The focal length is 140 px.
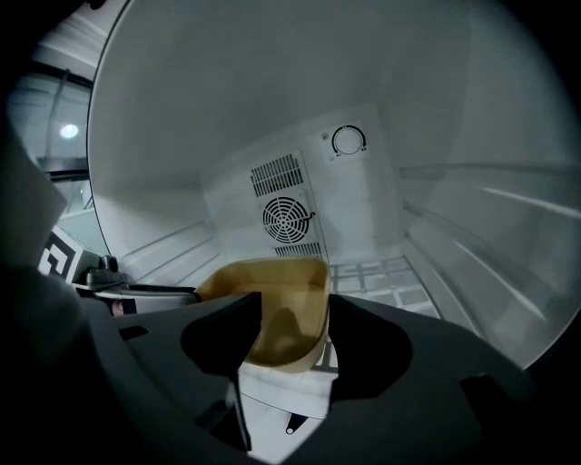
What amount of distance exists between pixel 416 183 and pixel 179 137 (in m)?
0.26

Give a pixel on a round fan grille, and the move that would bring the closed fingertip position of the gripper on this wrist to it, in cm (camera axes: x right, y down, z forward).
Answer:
[288, 220], offset (0.1, -6.7, 11.1)

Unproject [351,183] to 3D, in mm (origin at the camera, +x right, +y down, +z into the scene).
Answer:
(85, -65, 180)

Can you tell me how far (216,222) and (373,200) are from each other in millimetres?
305

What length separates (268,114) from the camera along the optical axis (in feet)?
0.45

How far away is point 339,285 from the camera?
17.0 cm

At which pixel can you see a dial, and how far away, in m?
(347,141), 0.162 m

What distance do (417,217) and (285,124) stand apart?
20.4 centimetres

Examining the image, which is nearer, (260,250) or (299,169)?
(299,169)

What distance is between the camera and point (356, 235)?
8.00 inches

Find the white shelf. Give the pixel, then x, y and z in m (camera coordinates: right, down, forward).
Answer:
(380, 277), at (0.117, 0.064, 0.157)

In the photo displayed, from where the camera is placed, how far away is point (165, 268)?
0.588 ft

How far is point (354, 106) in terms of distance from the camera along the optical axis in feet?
0.45

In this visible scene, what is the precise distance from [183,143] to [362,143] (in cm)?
23.1

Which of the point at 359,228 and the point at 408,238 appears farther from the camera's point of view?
the point at 359,228

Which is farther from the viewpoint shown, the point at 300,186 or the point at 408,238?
the point at 300,186

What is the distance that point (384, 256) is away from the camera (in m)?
0.19

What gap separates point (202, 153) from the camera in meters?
0.18

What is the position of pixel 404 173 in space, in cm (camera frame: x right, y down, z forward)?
(12.7, -6.3, 12.3)

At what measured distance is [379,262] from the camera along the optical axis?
7.35 inches
